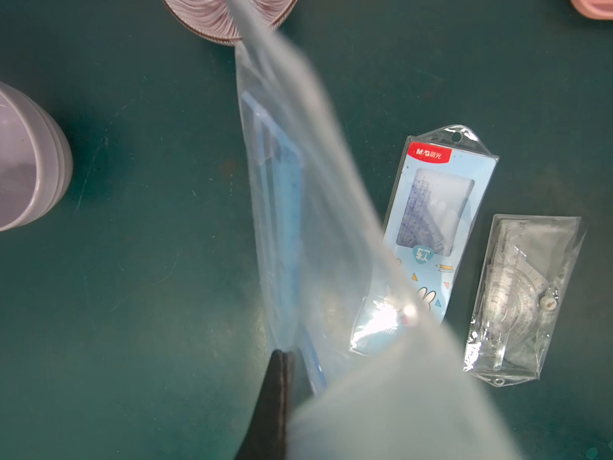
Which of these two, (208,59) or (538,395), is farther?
(538,395)

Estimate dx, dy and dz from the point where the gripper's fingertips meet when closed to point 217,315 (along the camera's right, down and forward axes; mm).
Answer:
(-92, 42, 189)

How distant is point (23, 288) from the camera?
265 millimetres

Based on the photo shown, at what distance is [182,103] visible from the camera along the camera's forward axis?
0.764 feet

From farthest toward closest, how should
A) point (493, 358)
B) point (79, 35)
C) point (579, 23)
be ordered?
point (493, 358) → point (579, 23) → point (79, 35)

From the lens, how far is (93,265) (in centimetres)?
26.4

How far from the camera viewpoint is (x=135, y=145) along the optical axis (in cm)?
23.9

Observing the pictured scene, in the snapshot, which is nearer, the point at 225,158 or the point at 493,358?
the point at 225,158

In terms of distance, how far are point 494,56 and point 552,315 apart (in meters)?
0.253

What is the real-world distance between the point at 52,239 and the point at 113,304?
92 millimetres

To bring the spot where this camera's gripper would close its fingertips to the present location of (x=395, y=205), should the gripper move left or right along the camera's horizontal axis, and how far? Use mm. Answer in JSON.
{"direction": "right", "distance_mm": 95}

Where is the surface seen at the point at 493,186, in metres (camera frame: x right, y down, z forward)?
(0.180, -0.040, 0.268)

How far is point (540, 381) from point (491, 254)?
0.161m

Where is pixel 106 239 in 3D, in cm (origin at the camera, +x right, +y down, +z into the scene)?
(-21.5, 0.9, 25.8)

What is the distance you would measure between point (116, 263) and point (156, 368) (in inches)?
5.00

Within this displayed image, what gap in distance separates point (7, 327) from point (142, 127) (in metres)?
0.281

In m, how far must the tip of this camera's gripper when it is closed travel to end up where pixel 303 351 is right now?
0.217

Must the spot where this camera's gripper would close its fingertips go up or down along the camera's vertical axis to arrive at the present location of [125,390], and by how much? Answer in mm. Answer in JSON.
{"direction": "down", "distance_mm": 136}

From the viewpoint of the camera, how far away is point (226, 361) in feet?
0.981

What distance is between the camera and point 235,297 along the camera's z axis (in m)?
0.281

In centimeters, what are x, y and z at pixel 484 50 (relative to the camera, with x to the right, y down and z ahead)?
(15.7, -15.0, 23.9)

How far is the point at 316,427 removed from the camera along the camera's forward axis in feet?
0.213

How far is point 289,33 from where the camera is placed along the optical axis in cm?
22.6

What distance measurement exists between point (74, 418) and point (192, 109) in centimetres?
38.8

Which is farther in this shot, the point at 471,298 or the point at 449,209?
the point at 471,298

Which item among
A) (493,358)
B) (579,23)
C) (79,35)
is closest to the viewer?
(79,35)

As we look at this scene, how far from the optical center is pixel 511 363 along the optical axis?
0.313 metres
